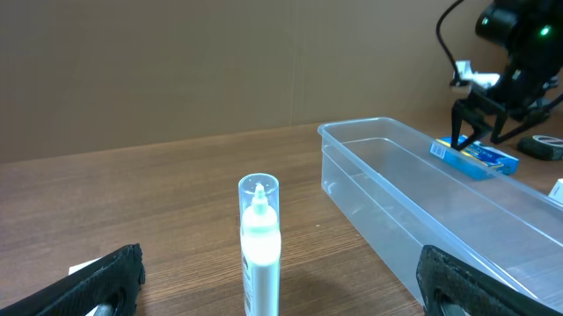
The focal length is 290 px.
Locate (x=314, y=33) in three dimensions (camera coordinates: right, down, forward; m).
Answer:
(0.066, -0.260, 0.590)

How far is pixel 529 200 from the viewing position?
10.69 inches

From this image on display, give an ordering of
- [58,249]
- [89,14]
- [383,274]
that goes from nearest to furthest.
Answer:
[383,274] < [58,249] < [89,14]

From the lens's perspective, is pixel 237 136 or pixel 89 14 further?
pixel 237 136

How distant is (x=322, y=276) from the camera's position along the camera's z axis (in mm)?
303

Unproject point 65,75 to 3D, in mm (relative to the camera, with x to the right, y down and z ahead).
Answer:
(-366, -141, 477)

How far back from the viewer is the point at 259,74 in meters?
0.591

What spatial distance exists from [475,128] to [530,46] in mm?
121

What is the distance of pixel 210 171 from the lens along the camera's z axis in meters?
0.489

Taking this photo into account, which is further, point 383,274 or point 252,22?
point 252,22

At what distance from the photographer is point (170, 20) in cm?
49.1

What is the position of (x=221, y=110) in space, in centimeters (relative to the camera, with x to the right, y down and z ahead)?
(-12.8, -10.2, 59.9)

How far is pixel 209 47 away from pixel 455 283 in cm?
55.1

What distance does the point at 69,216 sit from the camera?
0.382m

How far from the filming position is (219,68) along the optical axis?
55.8cm

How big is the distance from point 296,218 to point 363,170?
12.1 centimetres

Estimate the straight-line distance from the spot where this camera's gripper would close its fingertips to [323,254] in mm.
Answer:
252

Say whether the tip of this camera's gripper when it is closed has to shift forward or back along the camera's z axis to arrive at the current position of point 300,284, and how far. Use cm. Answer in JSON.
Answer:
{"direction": "forward", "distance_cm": 19.9}

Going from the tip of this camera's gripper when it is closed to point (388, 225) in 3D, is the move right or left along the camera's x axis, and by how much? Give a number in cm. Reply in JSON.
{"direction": "right", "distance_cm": 11.1}

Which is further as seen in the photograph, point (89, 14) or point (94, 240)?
point (89, 14)

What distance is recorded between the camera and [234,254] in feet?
1.077

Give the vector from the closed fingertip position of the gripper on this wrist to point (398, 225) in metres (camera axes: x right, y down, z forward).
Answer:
(0.115, 0.032, 0.185)

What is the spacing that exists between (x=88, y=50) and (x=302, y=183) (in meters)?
0.419

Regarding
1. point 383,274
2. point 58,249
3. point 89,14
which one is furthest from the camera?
point 89,14

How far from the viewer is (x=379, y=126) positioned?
17.27 inches

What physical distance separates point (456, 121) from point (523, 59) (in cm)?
11.4

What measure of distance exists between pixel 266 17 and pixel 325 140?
303 millimetres
